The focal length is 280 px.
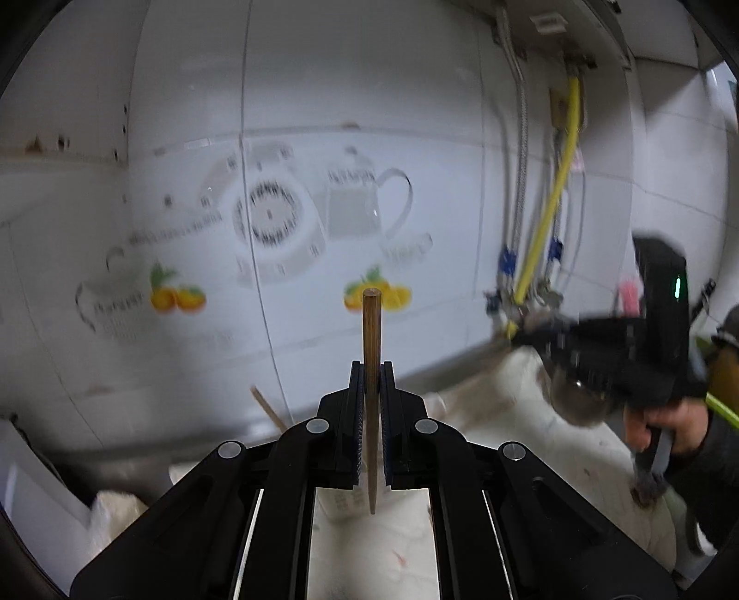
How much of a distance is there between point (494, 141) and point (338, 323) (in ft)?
1.179

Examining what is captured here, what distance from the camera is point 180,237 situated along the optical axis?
0.230 meters

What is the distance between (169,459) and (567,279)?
0.851 meters

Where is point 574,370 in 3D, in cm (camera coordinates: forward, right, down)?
(15.3, 13.7, 4.9)

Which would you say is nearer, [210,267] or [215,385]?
[210,267]

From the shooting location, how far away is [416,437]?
0.246 feet

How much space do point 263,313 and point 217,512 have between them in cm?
27.6

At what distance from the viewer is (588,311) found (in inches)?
21.07

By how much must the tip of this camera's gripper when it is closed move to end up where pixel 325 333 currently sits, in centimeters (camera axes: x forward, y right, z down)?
(22.0, -5.8, 0.8)

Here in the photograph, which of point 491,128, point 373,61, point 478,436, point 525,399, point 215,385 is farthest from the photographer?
point 525,399

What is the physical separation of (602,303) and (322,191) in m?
0.633

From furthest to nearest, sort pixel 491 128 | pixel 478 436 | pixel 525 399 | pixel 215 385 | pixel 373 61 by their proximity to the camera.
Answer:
1. pixel 525 399
2. pixel 478 436
3. pixel 491 128
4. pixel 215 385
5. pixel 373 61

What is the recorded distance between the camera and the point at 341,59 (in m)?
0.229

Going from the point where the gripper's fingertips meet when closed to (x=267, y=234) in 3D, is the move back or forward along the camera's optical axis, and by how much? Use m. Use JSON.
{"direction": "forward", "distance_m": 0.143}

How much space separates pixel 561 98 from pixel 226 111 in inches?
24.56

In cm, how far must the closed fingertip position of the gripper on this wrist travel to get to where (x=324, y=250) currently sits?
20.8

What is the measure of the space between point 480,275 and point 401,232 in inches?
7.04

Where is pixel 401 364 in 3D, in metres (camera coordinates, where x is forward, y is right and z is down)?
(0.437, 0.046, 0.104)

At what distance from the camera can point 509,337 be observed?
20.88 inches

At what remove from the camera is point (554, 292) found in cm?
47.6

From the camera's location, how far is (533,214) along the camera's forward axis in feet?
1.511

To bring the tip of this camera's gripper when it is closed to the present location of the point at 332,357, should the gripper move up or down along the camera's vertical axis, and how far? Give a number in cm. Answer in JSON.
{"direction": "down", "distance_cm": 4.3}

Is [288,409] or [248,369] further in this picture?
[288,409]

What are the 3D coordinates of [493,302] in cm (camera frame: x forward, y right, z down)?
(47.6, 21.7, 0.6)

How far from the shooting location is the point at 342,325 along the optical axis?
35.8cm

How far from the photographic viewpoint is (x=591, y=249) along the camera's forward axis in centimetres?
49.1

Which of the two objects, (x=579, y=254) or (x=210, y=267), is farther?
(x=579, y=254)
